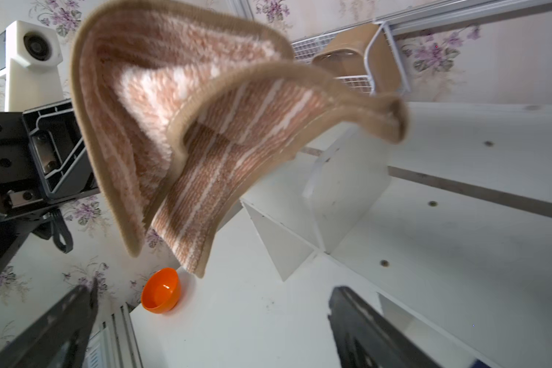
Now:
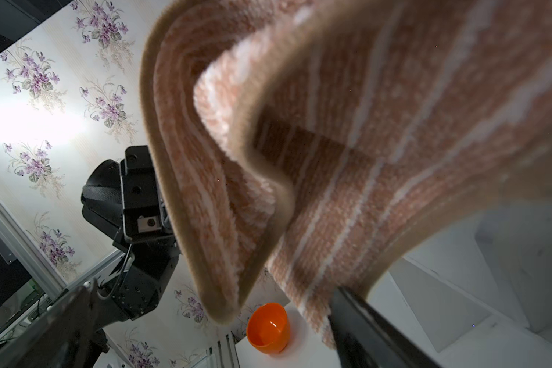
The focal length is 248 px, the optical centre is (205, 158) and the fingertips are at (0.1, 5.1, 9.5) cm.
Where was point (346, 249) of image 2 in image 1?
[208, 198]
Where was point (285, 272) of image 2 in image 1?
[166, 221]
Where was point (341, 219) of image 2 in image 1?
[208, 178]
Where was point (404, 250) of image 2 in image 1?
[238, 197]
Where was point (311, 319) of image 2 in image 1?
[182, 252]
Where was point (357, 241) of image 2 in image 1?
[215, 192]
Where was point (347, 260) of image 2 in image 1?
[208, 206]
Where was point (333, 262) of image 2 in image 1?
[200, 208]
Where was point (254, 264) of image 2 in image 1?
[148, 215]
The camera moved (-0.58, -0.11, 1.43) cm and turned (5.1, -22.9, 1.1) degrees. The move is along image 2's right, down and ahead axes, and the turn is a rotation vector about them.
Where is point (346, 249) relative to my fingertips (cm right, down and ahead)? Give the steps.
Match in image 1: (208, 198)
Lens distortion: small
With the camera's turn undone = (208, 198) rotated by (-5.1, 22.9, -1.1) degrees = (316, 225)
Disparity in x = 316 - 346 = -30 px
Pixels from centre = 316 - 205 = 111 px
Depth = (focal length * move right - pixels from centre * move ahead) / disparity = (248 * (-0.58) - 111 * 1.43) / (-30) = (-143.84 - 158.73) / (-30) = -302.57 / (-30) = 10.1 cm
Right of the camera ~ 5.7 cm
Down from the camera ~ 3.5 cm
Offset = (right, down, depth) - fingertips = (5.7, 3.5, 10.1) - (0.1, 5.1, 9.5) = (5.6, -1.6, 0.6) cm
If I closed now, would that point be between the fingertips? no
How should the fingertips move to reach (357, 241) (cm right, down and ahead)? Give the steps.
Match in image 1: (215, 192)
Lens distortion: small
With the camera's turn undone = (215, 192) rotated by (-5.1, 22.9, -1.1) degrees = (324, 219)
Disparity in x = 324 - 357 = -33 px
Pixels from centre = 324 - 205 = 119 px
Depth = (focal length * move right - pixels from centre * move ahead) / disparity = (248 * (-0.58) - 119 * 1.43) / (-33) = (-143.84 - 170.17) / (-33) = -314.01 / (-33) = 9.5 cm
Right of the camera ~ 5.8 cm
Down from the camera ~ 3.0 cm
Offset = (right, down, depth) - fingertips = (5.8, 3.0, 9.5) - (0.1, 5.1, 9.5) = (5.7, -2.1, 0.0) cm
If I closed now, would that point be between the fingertips? no
